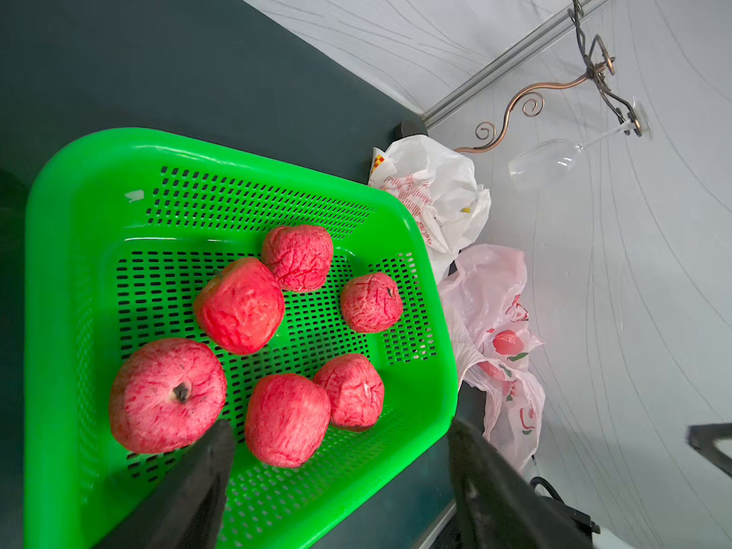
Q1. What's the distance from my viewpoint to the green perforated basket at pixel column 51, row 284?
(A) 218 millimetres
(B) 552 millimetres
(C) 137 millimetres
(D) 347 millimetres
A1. (C)

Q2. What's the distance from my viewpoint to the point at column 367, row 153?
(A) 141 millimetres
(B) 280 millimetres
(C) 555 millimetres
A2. (C)

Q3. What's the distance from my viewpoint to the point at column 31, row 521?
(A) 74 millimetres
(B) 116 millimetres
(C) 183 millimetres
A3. (B)

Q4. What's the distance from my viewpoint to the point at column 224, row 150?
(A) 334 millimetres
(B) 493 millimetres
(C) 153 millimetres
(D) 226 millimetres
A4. (D)

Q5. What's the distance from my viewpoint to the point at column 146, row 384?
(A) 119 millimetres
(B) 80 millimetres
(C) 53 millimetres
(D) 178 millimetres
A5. (D)

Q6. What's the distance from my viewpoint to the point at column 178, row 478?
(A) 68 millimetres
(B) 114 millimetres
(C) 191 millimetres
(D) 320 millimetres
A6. (A)

